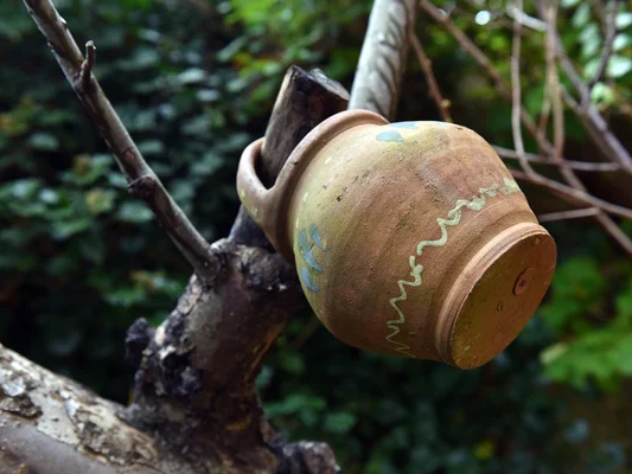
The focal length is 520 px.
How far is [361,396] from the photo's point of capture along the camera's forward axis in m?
1.84

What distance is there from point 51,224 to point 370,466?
125 cm

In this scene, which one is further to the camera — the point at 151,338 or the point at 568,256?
the point at 568,256

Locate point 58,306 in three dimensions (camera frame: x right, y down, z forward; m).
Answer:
(-0.79, 0.21, 1.58)

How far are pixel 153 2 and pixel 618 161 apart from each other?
5.51 feet

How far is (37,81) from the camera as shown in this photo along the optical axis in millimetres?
1753

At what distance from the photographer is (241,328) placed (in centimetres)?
64

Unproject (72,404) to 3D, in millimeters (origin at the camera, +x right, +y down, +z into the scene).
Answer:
(-292, 201, 622)

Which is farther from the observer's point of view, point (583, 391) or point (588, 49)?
point (583, 391)

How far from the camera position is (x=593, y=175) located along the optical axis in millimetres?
2139

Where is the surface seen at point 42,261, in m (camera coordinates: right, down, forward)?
(-0.83, 0.07, 1.56)

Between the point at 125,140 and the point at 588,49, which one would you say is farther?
the point at 588,49

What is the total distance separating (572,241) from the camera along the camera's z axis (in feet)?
6.96

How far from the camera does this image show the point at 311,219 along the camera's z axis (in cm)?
47

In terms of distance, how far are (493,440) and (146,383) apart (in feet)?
5.83

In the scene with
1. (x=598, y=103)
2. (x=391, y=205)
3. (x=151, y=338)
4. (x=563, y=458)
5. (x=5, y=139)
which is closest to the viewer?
(x=391, y=205)

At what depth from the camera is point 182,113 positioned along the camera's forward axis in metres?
1.77

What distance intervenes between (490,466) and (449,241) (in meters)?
1.73

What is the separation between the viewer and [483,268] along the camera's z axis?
0.42m

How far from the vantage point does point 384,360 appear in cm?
190

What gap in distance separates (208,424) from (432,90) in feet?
2.18

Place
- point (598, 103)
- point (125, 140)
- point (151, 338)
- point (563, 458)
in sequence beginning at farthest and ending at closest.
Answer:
point (563, 458) → point (598, 103) → point (151, 338) → point (125, 140)

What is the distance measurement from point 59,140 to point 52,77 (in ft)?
0.83
